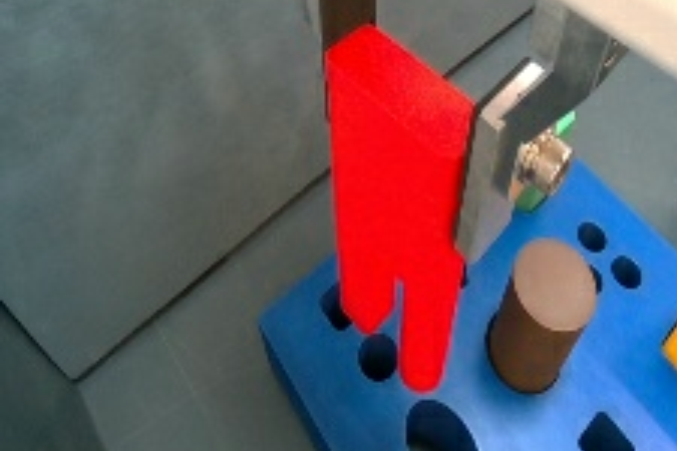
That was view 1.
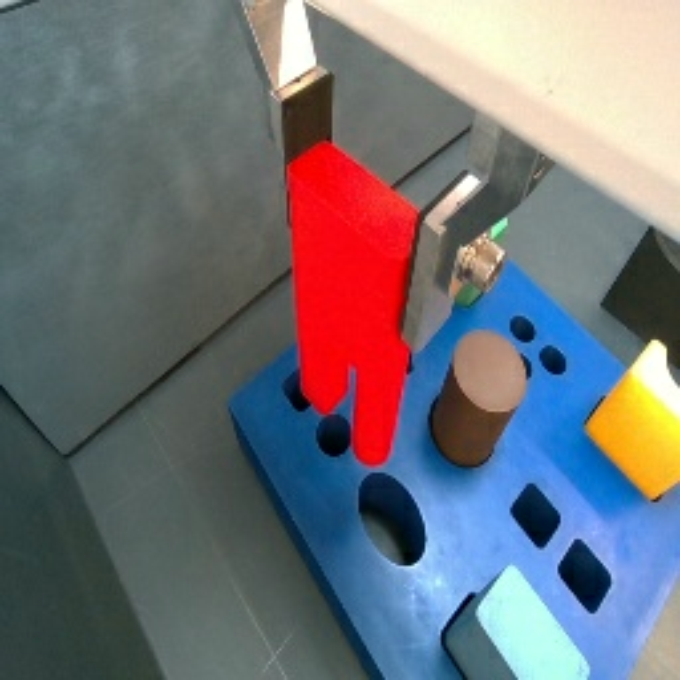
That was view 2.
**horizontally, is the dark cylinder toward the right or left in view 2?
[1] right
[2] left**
[1]

